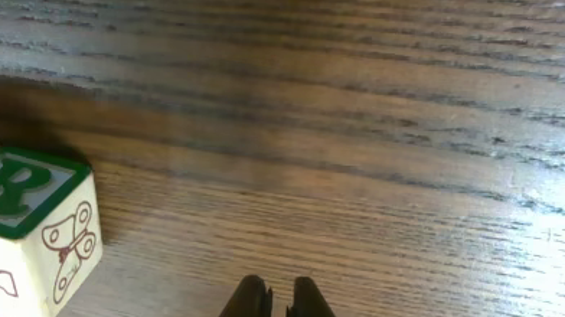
What's the camera depth reading for the point at 424,228? In mm, please.
From the viewpoint of this photo, the point at 424,228 is 109 millimetres away.
Please report the distance between the lens and the point at 178,10. In mm, please.
Looking through the camera, the point at 178,10 is about 94 millimetres away.
Along the viewing direction, how far away is the point at 212,141? In mm, please.
The camera's distance to the point at 212,141 comes out to 110 millimetres.
Judging from the image, how far is the point at 206,0 from the point at 301,131? In mm, please.
The point at 206,0 and the point at 301,131 are 34 millimetres apart.
Tell me which of the point at 178,296 and the point at 301,131 sits nearer to the lens.
Depth-wise, of the point at 178,296 and the point at 301,131, the nearer is the point at 301,131.
What's the depth of the point at 139,68 in this frame? In mm, please.
The point at 139,68 has a depth from the camera of 104 millimetres.
the depth at the point at 206,0? In mm, please.
In this image, the depth of the point at 206,0 is roughly 92 millimetres.
Work out how far the point at 178,10 is from the point at 424,228. In mm, please.
The 3D distance between the point at 178,10 and the point at 424,228 comes to 73 millimetres.
